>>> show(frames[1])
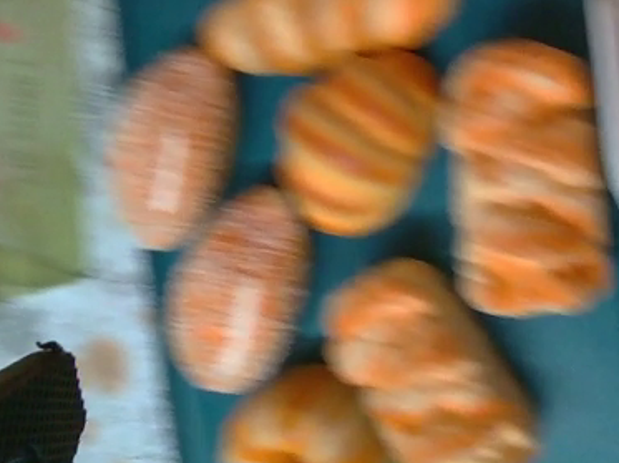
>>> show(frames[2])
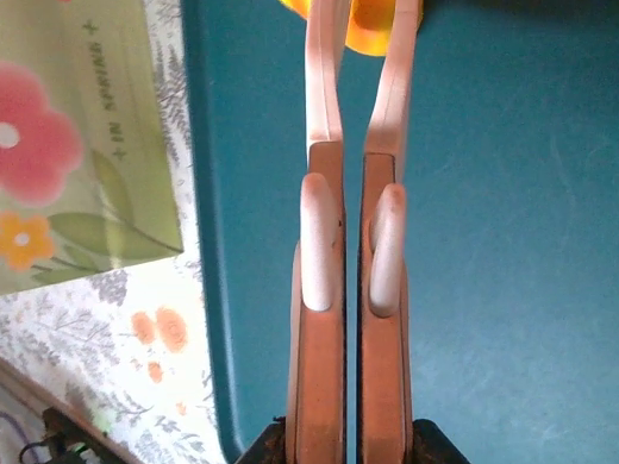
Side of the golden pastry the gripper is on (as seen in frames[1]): right
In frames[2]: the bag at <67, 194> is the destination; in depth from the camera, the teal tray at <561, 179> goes farther
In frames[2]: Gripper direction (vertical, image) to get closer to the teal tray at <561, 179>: up.
